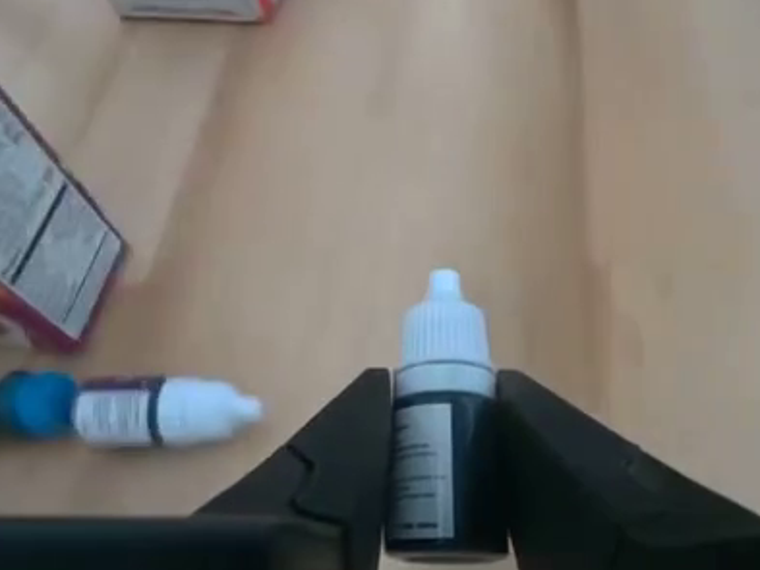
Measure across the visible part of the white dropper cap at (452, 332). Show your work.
Real size: about 1.3 cm
Endpoints: (405, 332), (486, 332)
Apparent size = 486 - 405 = 81 px
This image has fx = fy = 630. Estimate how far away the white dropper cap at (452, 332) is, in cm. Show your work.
Distance = focal length * real size / apparent size = 630 * 1.3 / 81 = 10.1 cm
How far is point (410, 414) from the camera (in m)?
0.094
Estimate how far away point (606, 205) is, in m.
0.194
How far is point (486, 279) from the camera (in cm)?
18.5
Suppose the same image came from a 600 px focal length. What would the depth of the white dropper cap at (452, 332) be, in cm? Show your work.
Distance = focal length * real size / apparent size = 600 * 1.3 / 81 = 9.6 cm
